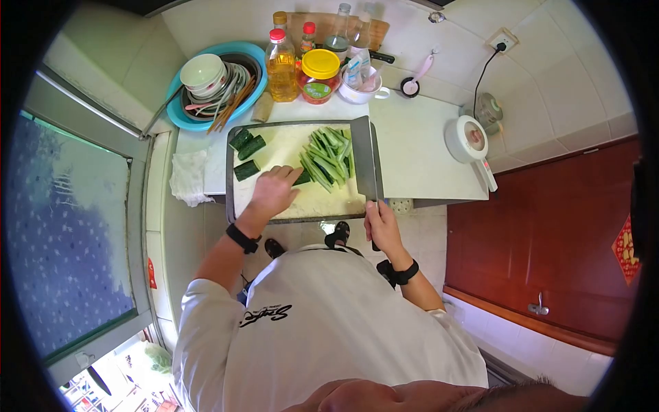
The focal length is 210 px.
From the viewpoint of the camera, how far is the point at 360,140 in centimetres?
44.0

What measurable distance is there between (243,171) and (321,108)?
0.287m

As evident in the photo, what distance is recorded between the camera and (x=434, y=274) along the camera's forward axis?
4.906 feet

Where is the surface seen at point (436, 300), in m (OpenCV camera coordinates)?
(0.259, 0.212, 0.410)

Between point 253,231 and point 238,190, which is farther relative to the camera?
point 238,190

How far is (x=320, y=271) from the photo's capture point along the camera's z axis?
0.374 meters

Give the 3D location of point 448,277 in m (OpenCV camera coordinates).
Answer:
(0.968, 0.530, 1.396)

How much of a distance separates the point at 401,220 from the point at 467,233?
56.3 centimetres

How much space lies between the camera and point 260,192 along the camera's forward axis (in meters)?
0.434

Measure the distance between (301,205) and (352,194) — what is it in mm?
138

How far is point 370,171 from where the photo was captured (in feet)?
1.434

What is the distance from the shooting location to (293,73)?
454 millimetres

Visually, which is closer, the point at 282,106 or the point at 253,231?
the point at 253,231

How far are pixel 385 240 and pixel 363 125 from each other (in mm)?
247

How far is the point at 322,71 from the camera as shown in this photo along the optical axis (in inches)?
17.05

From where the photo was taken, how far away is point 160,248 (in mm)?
489

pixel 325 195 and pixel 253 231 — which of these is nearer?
pixel 253 231

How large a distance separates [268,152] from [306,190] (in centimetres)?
15.1

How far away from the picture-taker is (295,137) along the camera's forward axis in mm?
553

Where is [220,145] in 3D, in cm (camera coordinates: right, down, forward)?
(-30.2, -18.3, 53.0)

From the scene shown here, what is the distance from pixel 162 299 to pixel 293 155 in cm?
62.0

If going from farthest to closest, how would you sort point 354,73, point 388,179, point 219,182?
point 388,179, point 219,182, point 354,73

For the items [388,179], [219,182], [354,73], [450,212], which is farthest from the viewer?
[450,212]
